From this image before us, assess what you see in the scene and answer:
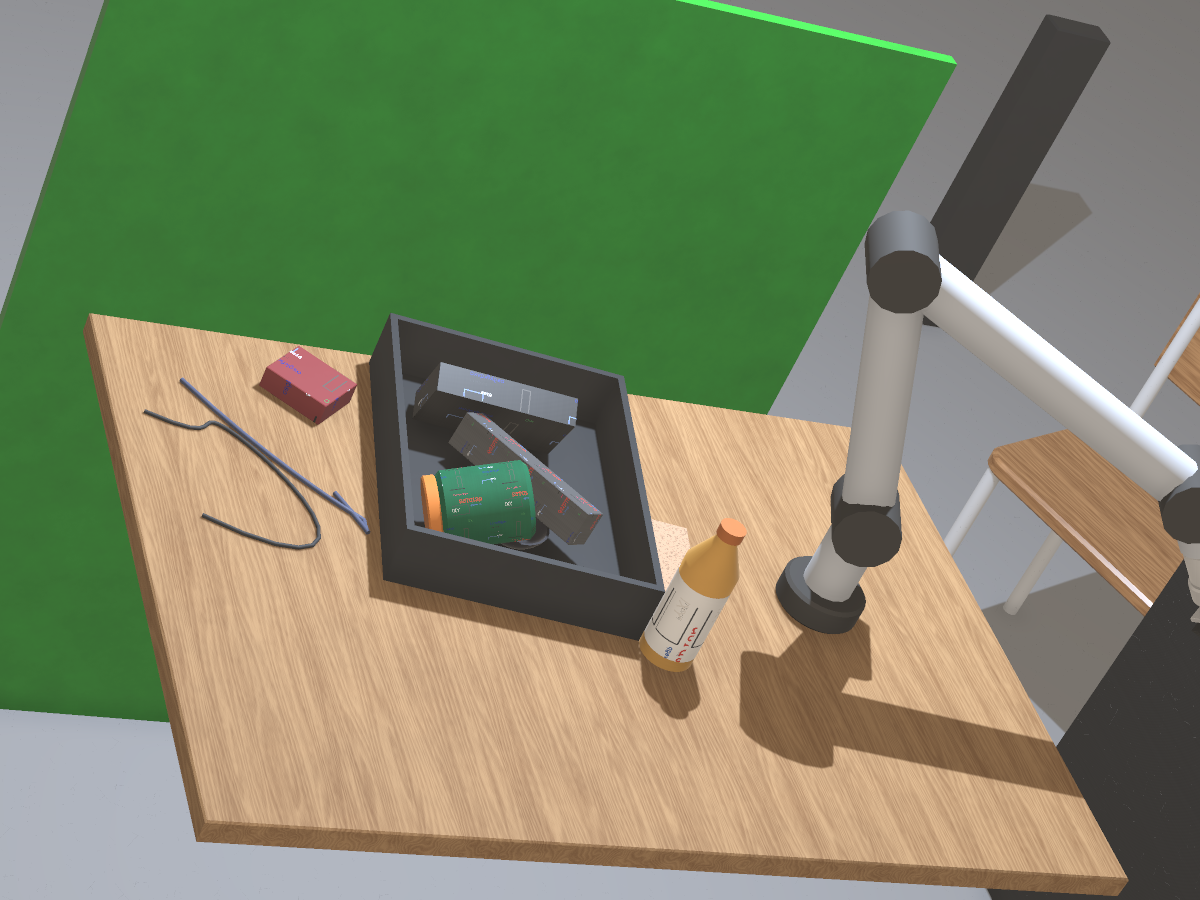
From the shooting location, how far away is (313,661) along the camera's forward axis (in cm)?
271.7

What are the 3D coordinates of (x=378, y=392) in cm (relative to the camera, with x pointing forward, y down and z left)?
(309.6, -6.7, 25.7)

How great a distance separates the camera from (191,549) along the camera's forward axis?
278.0 cm

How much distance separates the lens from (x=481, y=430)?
3.041 m

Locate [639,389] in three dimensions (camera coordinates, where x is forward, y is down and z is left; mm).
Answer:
(3720, -84, -55)

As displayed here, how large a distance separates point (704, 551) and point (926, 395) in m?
2.730

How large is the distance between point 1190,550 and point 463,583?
0.843 metres

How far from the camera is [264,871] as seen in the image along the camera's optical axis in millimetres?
3736

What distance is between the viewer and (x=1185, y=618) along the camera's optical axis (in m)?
3.978

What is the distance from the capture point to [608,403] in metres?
3.233

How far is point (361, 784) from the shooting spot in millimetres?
2603

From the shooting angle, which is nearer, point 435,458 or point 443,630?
point 443,630

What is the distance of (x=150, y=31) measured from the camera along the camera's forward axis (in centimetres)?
312.7

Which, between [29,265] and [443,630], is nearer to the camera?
[443,630]

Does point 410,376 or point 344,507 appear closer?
point 344,507

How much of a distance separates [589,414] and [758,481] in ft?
0.763

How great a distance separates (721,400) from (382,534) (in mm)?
968
